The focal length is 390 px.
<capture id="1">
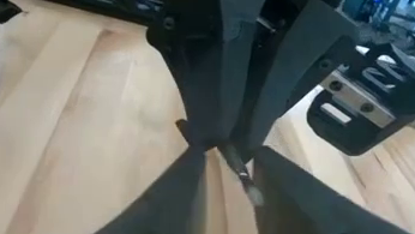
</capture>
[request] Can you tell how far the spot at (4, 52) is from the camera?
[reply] 14.8 inches.
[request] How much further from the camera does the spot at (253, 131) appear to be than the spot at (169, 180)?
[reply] 1.5 inches.
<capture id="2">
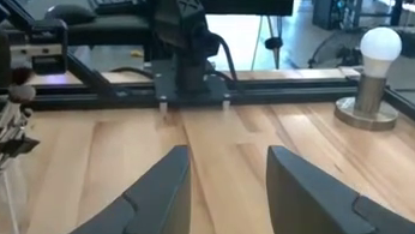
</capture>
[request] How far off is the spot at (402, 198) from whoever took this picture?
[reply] 18.3 inches.
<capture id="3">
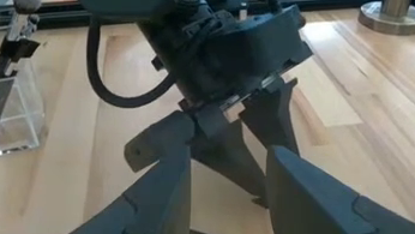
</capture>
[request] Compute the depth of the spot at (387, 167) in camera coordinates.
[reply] 13.9 inches.
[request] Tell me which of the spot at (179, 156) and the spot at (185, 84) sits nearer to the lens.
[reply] The spot at (179, 156).
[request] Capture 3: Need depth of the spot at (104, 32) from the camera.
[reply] 23.0 inches.
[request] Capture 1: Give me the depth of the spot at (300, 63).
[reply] 5.7 inches.
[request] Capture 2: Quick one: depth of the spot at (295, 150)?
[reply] 21.8 inches.
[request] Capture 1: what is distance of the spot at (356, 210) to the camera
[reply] 2.8 inches.
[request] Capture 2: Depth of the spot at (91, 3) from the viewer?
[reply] 40.0 inches.
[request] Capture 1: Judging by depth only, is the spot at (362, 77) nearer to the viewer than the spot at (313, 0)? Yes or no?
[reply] No.
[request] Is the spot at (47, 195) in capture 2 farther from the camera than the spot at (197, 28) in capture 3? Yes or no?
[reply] Yes.
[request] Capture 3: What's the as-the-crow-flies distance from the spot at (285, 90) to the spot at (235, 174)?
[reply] 3.1 inches.
